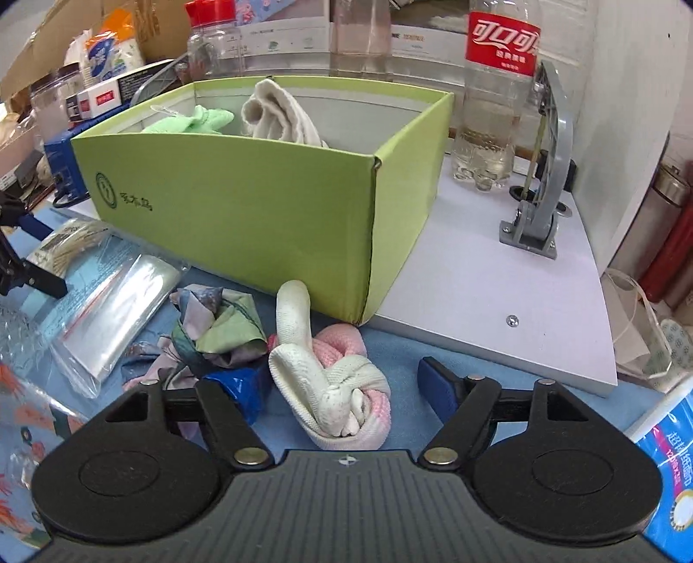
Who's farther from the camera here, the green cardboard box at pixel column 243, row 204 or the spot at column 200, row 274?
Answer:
The spot at column 200, row 274.
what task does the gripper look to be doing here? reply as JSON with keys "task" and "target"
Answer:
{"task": "seems to be picking up a cloth, maybe to put it in the open box", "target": "knotted white and pink cloth"}
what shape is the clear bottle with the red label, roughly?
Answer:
tall and cylindrical
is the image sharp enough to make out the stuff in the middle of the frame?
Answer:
Yes, the middle of the frame is reasonably sharp and evenly lit.
